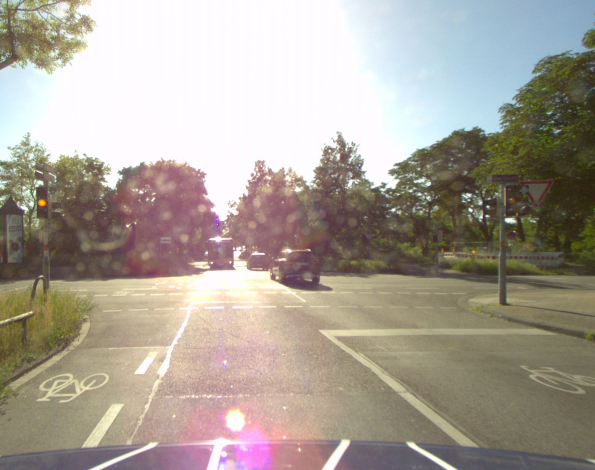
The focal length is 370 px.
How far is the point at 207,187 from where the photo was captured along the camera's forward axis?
1796 inches

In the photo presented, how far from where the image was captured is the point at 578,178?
13.8 m

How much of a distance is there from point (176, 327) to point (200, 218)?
35.3m

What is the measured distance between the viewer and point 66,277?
69.9 feet

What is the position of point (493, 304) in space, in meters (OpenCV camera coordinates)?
(4.59, 1.73, 10.30)

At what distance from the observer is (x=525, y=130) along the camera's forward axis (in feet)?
42.5

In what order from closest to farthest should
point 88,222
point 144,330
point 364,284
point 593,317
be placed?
point 144,330 < point 593,317 < point 364,284 < point 88,222

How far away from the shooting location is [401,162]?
50.0 meters

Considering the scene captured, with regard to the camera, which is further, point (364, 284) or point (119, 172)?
point (119, 172)

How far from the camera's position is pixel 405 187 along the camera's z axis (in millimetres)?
54769

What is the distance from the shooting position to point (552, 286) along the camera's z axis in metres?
16.1

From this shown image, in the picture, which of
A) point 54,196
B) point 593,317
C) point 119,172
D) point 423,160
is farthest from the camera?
point 423,160

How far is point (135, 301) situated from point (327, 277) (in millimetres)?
10249

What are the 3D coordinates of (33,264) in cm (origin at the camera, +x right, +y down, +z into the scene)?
(-2166, 231, 2676)

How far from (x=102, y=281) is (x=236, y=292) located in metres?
11.2

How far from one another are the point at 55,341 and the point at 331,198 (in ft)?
146

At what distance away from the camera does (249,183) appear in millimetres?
57163

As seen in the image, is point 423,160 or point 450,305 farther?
point 423,160

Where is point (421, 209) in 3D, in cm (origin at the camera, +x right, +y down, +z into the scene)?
(1647, -344, 5789)

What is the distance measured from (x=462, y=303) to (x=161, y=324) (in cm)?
805

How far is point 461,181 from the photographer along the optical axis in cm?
4515

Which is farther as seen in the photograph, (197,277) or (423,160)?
(423,160)

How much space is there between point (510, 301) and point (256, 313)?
6.61m
